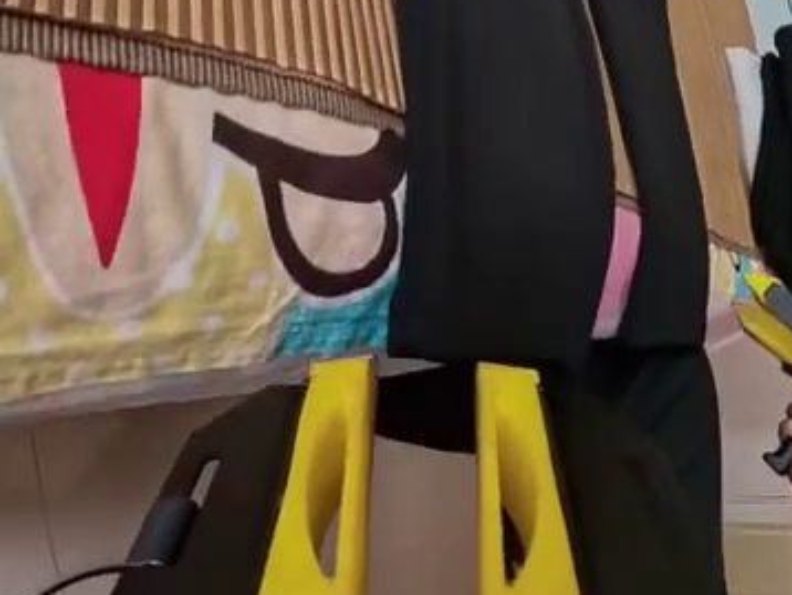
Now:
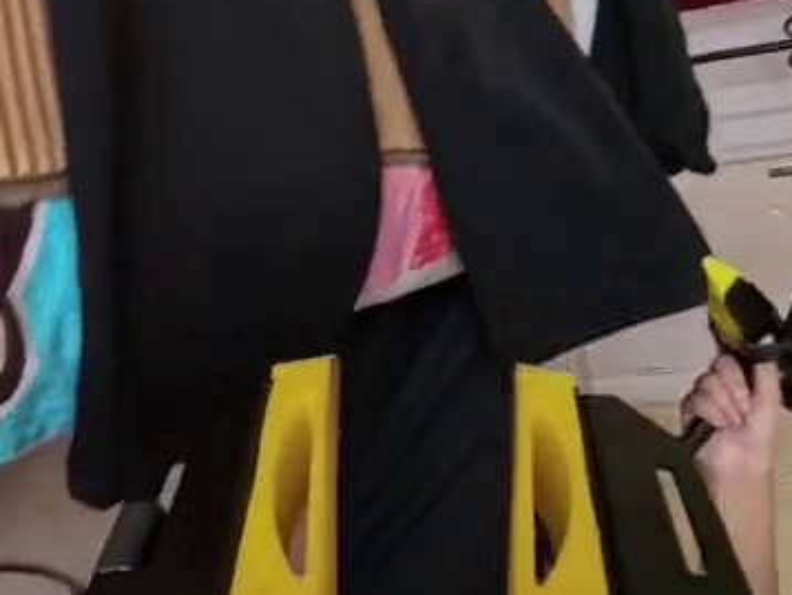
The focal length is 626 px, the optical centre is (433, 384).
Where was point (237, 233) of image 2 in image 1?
[537, 217]
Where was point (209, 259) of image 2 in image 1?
[516, 232]
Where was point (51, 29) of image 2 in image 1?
[424, 17]
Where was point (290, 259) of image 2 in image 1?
[568, 254]
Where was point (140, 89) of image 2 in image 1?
[479, 84]
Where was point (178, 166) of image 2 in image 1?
[503, 150]
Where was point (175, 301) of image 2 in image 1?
[489, 258]
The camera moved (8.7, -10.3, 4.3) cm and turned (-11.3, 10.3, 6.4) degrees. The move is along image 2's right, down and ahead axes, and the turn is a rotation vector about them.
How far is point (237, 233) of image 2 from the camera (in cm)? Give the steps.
In image 1: (537, 217)
Lens distortion: too large to triangulate
Depth ≈ 32.3 cm
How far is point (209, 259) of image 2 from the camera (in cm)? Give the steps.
In image 1: (516, 232)
Lens distortion: too large to triangulate
Depth ≈ 31.3 cm
